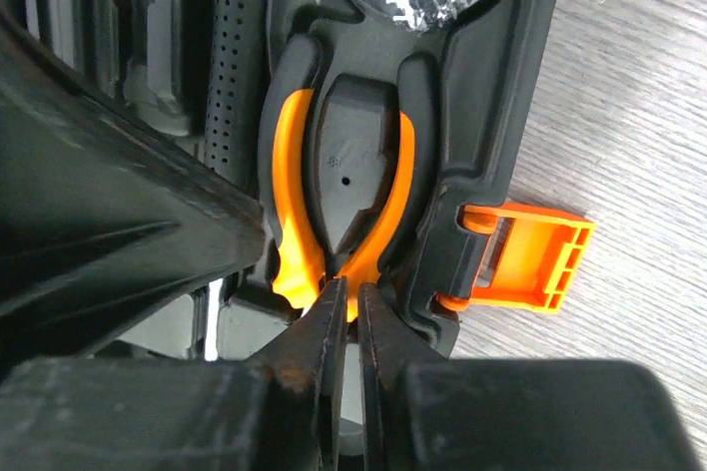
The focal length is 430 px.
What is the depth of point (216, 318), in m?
0.174
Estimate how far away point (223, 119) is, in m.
0.145
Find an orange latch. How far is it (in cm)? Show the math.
Position in the image: (549, 234)
Opposite edges: (502, 305), (532, 207)
Apparent size = sqrt((532 - 502)^2 + (305 - 207)^2) = 102 px
Physical size ≈ 3.7 cm
Depth = focal length * physical size / apparent size = 430 * 3.7 / 102 = 15.6 cm
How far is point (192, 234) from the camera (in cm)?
11.1
